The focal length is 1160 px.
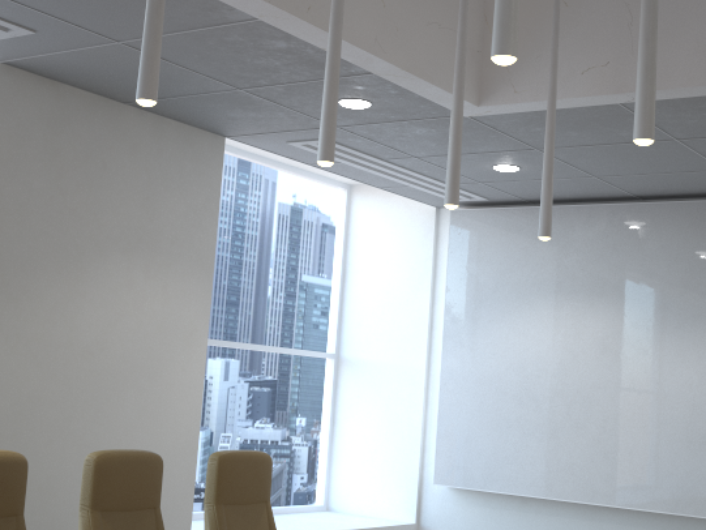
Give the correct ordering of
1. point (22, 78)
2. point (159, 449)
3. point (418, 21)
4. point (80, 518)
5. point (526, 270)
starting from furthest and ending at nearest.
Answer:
point (526, 270) > point (159, 449) > point (22, 78) > point (418, 21) > point (80, 518)

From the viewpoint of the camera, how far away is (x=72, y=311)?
723 cm

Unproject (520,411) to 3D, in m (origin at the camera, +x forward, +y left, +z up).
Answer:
(9.84, -1.42, -1.25)

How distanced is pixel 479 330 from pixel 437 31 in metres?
4.10

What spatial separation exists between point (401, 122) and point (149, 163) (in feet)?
5.64

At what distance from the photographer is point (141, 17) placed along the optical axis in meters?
5.75

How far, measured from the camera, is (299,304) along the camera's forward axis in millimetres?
10779

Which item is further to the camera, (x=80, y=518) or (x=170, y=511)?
(x=170, y=511)

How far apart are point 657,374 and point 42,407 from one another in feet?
15.8

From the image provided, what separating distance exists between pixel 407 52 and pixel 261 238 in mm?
4264

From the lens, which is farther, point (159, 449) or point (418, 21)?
point (159, 449)

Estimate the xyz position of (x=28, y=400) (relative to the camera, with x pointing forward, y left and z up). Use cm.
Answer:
(695, 194, -81)

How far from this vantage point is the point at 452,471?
1013cm

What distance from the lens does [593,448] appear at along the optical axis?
30.9ft

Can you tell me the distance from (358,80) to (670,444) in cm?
425

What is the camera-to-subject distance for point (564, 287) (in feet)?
32.0

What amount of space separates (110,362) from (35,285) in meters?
0.78

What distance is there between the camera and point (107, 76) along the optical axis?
6.93 meters

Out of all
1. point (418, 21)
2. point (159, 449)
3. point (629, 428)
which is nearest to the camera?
point (418, 21)

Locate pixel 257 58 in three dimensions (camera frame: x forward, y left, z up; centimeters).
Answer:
(631, 52, 113)

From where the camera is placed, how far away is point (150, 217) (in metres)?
7.78

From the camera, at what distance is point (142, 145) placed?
772 cm
